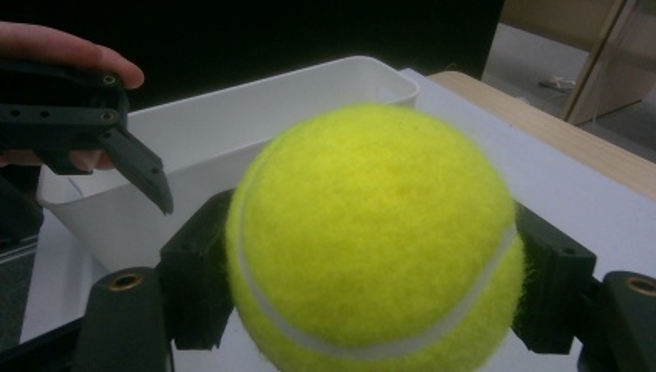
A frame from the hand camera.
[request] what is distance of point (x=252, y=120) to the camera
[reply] 31.1 cm
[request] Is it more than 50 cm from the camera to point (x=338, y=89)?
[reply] no
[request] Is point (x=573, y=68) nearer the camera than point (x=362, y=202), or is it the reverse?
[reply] point (x=362, y=202)
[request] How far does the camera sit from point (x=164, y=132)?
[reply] 28.1 cm
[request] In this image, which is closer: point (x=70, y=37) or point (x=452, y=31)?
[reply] point (x=70, y=37)
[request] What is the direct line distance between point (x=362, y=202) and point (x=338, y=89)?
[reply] 29.7 cm
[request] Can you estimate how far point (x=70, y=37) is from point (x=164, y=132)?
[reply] 13.9 cm
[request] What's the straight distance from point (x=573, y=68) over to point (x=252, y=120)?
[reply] 241.8 cm
